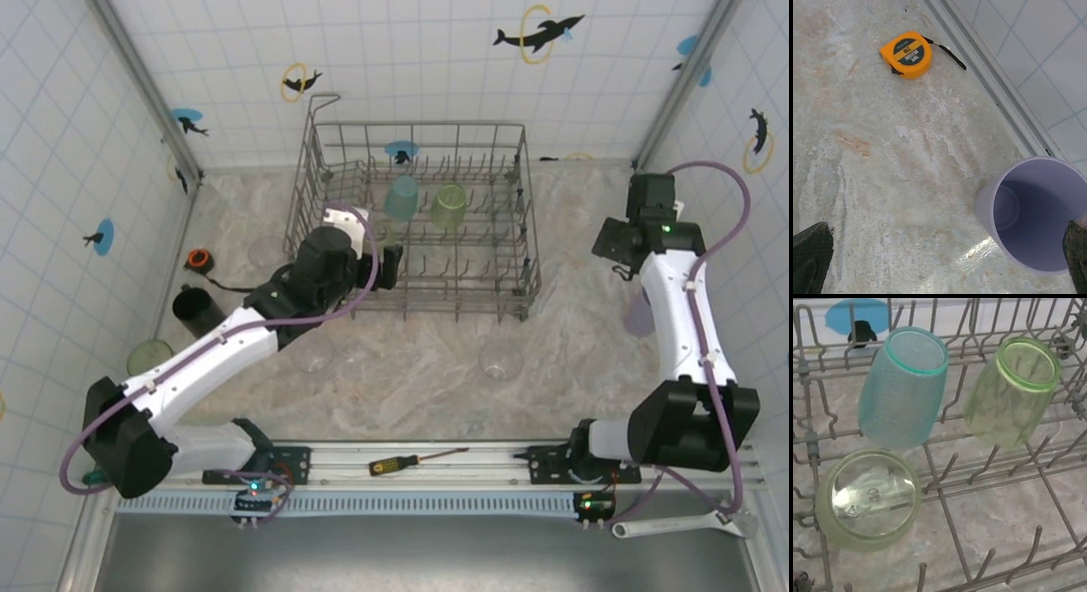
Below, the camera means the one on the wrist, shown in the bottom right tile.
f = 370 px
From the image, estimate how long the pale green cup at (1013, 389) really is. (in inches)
4.4

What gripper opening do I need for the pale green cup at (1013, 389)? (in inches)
2.8

